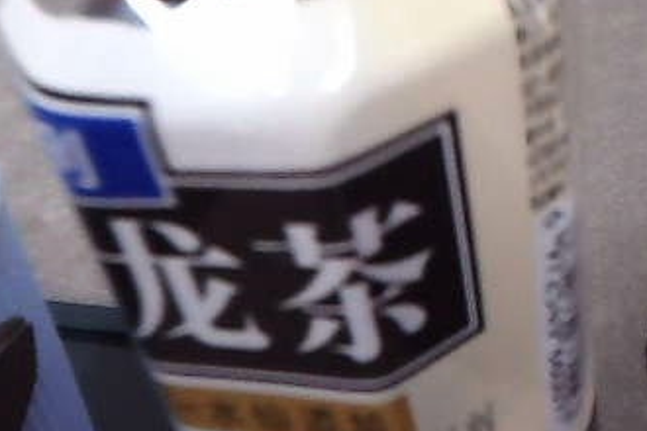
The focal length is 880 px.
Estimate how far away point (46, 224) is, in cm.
34.3
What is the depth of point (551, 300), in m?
0.095
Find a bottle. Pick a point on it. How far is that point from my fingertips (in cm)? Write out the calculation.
Where the fingertips would meet: pixel (348, 342), depth: about 12.3 cm
Bottle: pixel (279, 20), depth: about 7.2 cm
Forward = object depth - fingertip depth = 7.2 - 12.3 = -5.1 cm
Right of the fingertips: about -0.6 cm
Down from the fingertips: about -3.9 cm
Distance = sqrt(forward^2 + right^2 + down^2) = sqrt((-5.1)^2 + (-0.6)^2 + (-3.9)^2) = 6.4 cm
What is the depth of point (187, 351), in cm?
9.1
